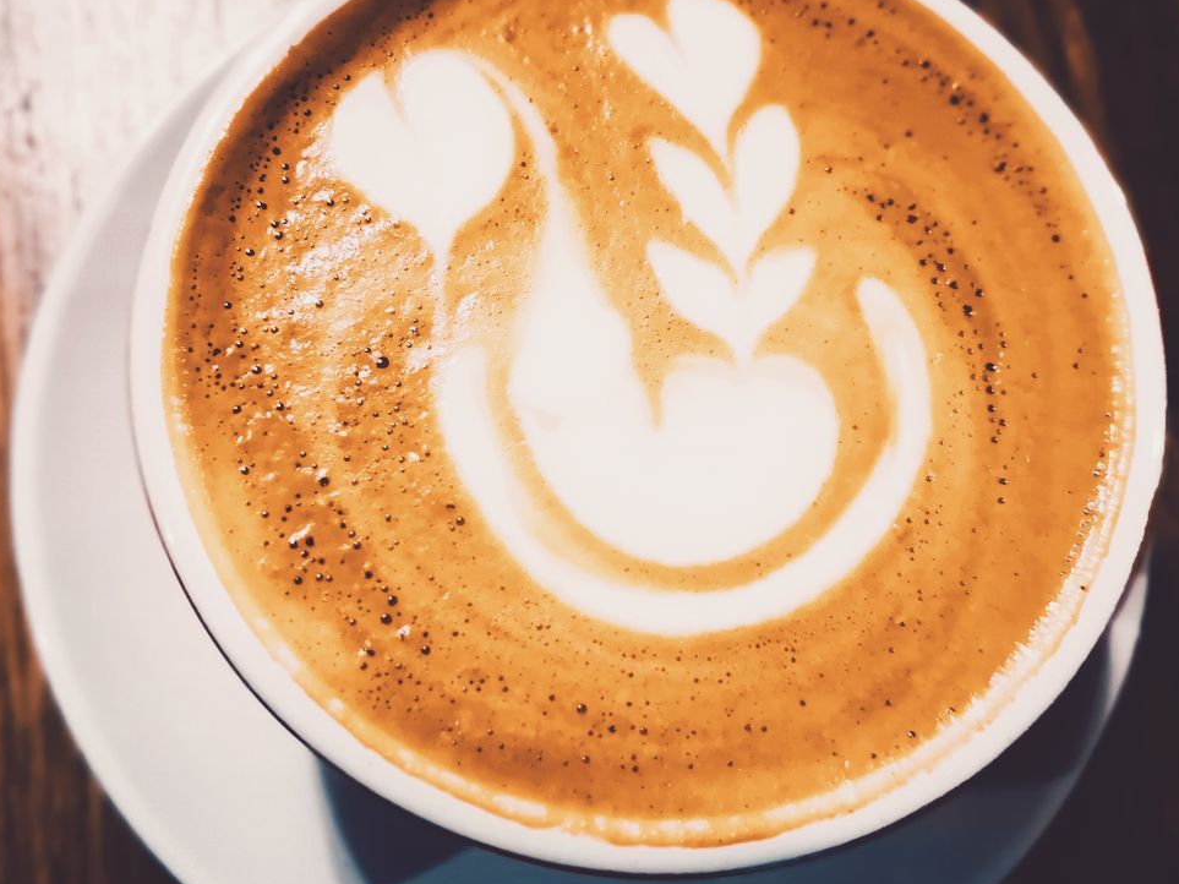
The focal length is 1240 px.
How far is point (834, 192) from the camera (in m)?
0.129
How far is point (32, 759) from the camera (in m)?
0.153
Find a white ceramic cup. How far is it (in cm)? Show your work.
Pixel: (436, 798)
Edge pixels: (146, 250), (1133, 547)
Size in the image = √((1133 − 146)² + (547 − 250)²) = 1031 px
True size ≈ 10.0 cm
Distance from the camera = focal length × true size / size in the image = 1240 × 10.0 / 1031 = 12.0 cm
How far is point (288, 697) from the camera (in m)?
0.113
